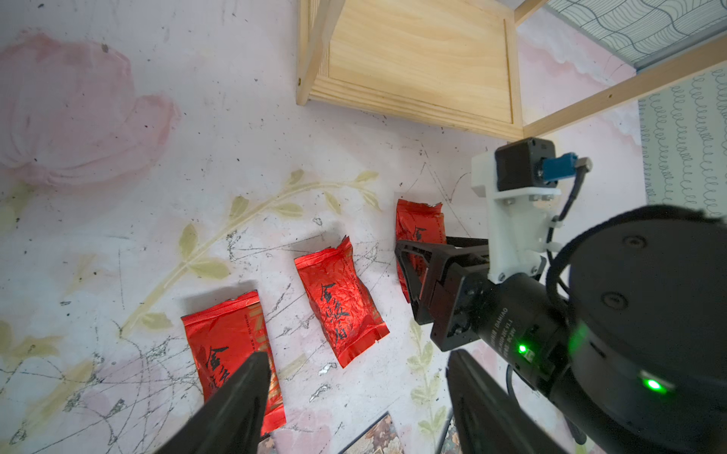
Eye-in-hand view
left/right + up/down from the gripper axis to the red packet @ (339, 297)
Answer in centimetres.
left: 1.7 centimetres, down: 6.5 centimetres
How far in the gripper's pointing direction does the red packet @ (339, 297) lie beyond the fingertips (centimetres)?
approx. 10.6 centimetres
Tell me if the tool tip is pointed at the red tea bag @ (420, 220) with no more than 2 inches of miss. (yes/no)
no
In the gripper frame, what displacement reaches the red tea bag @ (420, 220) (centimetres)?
right: 6.4 centimetres, down: 3.0 centimetres, forward: 17.4 centimetres
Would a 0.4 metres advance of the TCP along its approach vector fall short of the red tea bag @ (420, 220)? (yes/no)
no
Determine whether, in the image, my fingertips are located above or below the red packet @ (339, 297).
below
